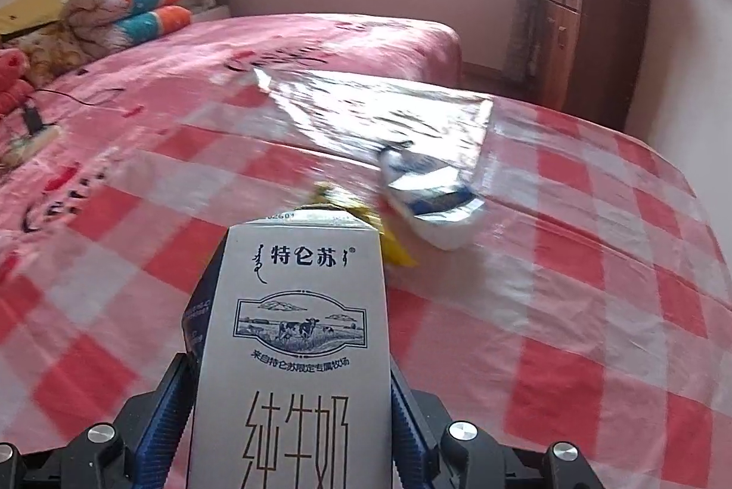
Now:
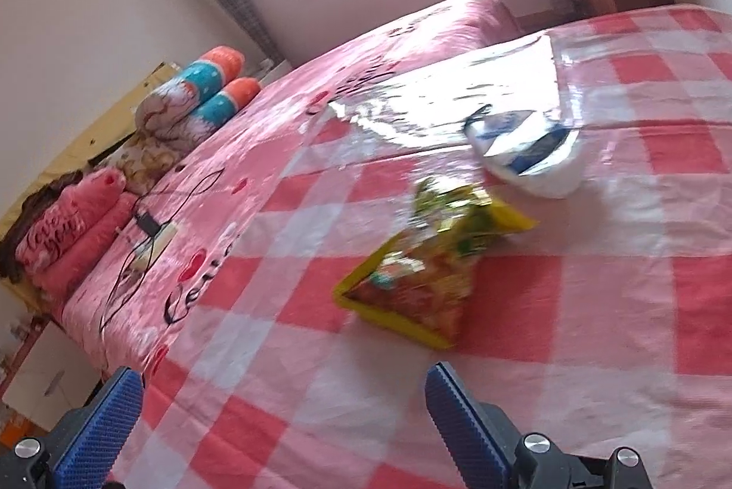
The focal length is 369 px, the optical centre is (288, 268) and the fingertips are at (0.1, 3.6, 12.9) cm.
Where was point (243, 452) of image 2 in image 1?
[87, 394]
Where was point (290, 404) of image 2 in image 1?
[141, 357]
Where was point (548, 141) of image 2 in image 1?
[453, 197]
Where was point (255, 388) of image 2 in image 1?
[108, 331]
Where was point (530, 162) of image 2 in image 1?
[429, 209]
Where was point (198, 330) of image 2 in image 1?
[60, 253]
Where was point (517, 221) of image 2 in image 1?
[398, 256]
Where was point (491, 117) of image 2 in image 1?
[409, 153]
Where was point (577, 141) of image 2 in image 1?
[479, 209]
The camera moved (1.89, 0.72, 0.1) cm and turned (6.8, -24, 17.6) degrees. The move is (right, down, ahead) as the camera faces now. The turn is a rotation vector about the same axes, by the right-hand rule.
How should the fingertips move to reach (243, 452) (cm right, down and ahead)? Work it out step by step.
Same point in image 1: (87, 394)
Lens distortion: too large to triangulate
Depth by eye ≈ 18.1 cm
Right of the camera ≈ -2.4 cm
Down from the camera ≈ 9.9 cm
Offset = (right, down, depth) − fingertips = (-2.4, 9.9, 18.1) − (0.1, 3.6, 12.9) = (-2.5, 6.3, 5.2) cm
Between the fingers? no
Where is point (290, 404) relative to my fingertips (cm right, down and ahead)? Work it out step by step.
Same point in image 1: (141, 357)
Lens distortion: too large to triangulate
Depth by eye ≈ 18.6 cm
Right of the camera ≈ 0.1 cm
Down from the camera ≈ 7.2 cm
Offset = (right, down, depth) − fingertips = (0.1, 7.2, 18.6) − (0.1, 3.6, 12.9) = (0.0, 3.6, 5.7) cm
Between the fingers? no
